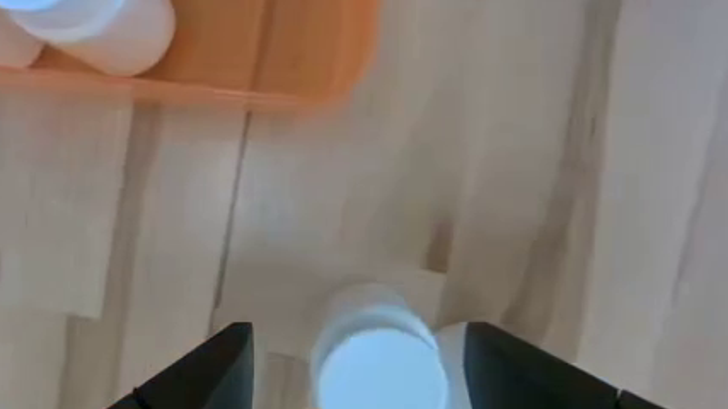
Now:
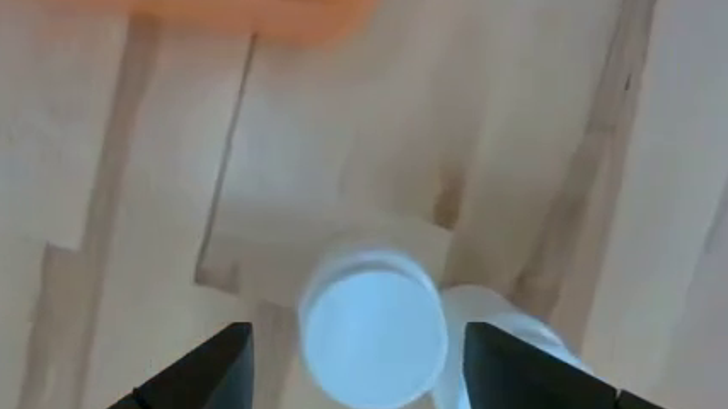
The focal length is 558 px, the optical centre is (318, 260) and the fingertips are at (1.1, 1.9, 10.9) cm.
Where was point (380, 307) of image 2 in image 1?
[384, 360]
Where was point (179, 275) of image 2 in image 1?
[194, 332]
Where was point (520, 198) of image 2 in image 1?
[506, 236]
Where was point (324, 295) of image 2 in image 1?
[333, 352]
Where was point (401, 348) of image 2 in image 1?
[406, 397]
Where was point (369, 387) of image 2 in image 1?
out of view
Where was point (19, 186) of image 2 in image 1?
[39, 263]
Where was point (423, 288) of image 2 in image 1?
[423, 341]
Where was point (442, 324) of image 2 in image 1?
[441, 371]
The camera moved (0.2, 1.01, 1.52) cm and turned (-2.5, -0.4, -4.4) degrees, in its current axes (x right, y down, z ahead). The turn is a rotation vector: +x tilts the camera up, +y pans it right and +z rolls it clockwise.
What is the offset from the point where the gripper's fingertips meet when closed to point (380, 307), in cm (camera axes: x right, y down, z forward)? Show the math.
Match in image 1: (384, 360)
Lens distortion: small
Without the rotation = (384, 360) rotated by (2.5, 0.4, 4.4) degrees = (381, 340)
Parallax in y = 340 - 307 = 33 px
Pixels from centre = 340 - 260 = 80 px
Depth = (focal length * move down - pixels from centre * move ahead) / parallax = (558 * 1.01 - 80 * 1.52) / 33 = (563.58 - 121.6) / 33 = 441.98 / 33 = 13.4 cm
Right of the camera = (x - centre x) * depth / focal length = (380 - 318) * 13.4 / 558 = 1.5 cm
Down from the camera = (y - centre y) * depth / focal length = (307 - 260) * 13.4 / 558 = 1.1 cm
From the fingertips = (right, down, depth) - fingertips = (1.5, 1.1, 13.4) - (1.1, 1.9, 10.9) = (0.4, -0.8, 2.5) cm
Between the fingers? no
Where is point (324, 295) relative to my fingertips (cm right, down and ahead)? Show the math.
Match in image 1: (333, 352)
Lens distortion: small
Without the rotation = (333, 352) rotated by (2.5, 0.4, 4.4) degrees = (331, 328)
Parallax in y = 328 - 295 = 33 px
Pixels from centre = 328 - 260 = 68 px
Depth = (focal length * move down - pixels from centre * move ahead) / parallax = (558 * 1.01 - 68 * 1.52) / 33 = (563.58 - 103.36) / 33 = 460.22 / 33 = 13.9 cm
Right of the camera = (x - centre x) * depth / focal length = (324 - 318) * 13.9 / 558 = 0.1 cm
Down from the camera = (y - centre y) * depth / focal length = (295 - 260) * 13.9 / 558 = 0.9 cm
From the fingertips = (right, down, depth) - fingertips = (0.1, 0.9, 13.9) - (1.1, 1.9, 10.9) = (-1.0, -1.0, 3.0) cm
Between the fingers? no
